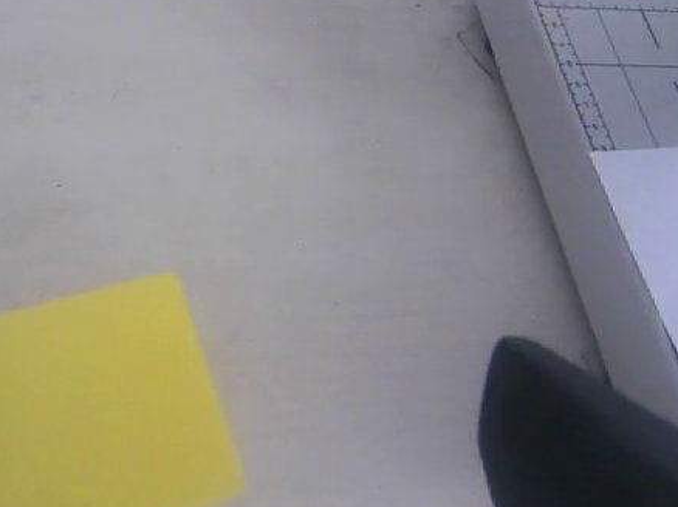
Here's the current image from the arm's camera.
Input: If the robot shifts sideways to the camera's right, does it go away from or toward the grey cutter board at pixel (x=613, y=27)?
A. away from
B. toward
Output: B. toward
Input: If someone blew on the white paper at pixel (x=672, y=195) from the side facing the middle of the photo, which way would it drift in the image, left or right?
A. left
B. right
Output: B. right
